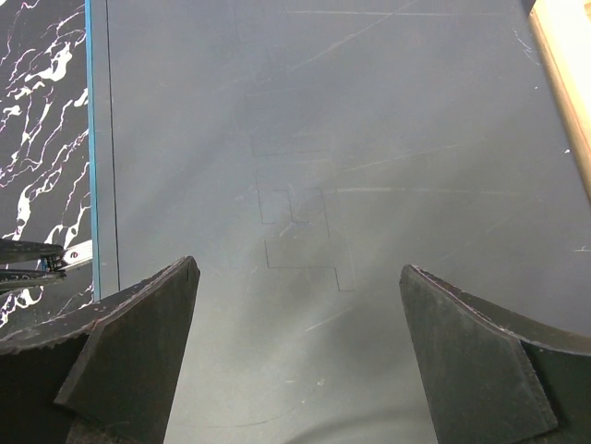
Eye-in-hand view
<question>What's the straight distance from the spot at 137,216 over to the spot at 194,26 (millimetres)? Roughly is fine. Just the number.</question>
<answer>140</answer>
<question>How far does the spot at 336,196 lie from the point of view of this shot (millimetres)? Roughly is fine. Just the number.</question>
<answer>206</answer>
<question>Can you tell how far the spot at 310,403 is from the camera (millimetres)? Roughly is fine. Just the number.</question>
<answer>191</answer>
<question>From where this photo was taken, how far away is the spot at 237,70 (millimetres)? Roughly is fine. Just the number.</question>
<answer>238</answer>
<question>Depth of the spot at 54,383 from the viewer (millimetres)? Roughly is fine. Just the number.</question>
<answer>64</answer>
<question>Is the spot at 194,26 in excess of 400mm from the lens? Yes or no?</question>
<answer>No.</answer>
